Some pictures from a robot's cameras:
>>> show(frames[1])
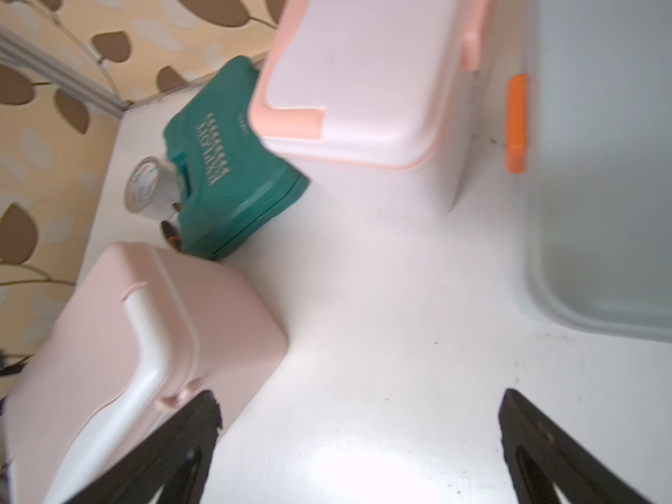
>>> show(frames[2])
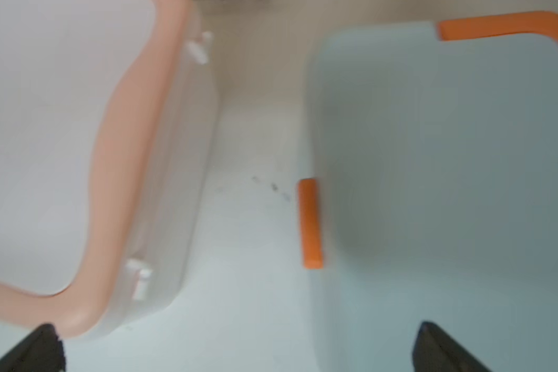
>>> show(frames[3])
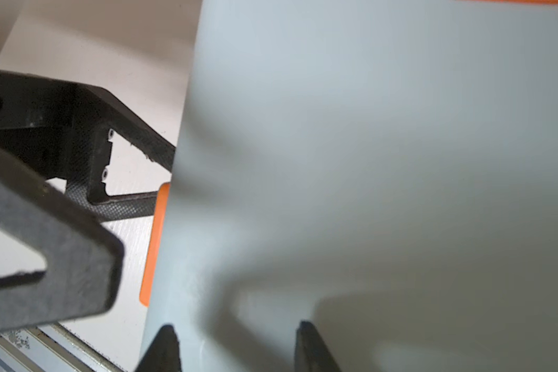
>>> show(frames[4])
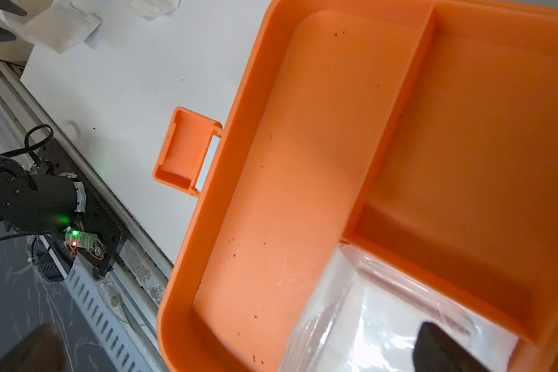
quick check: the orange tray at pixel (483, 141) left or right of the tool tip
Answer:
right
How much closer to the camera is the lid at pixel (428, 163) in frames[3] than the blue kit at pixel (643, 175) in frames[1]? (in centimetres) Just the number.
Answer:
2.7
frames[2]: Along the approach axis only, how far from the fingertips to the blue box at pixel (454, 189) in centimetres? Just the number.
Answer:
8.8
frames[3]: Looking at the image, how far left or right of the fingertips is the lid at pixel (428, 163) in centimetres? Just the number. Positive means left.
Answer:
-4.9
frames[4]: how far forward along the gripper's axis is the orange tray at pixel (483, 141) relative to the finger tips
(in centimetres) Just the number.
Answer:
7.9
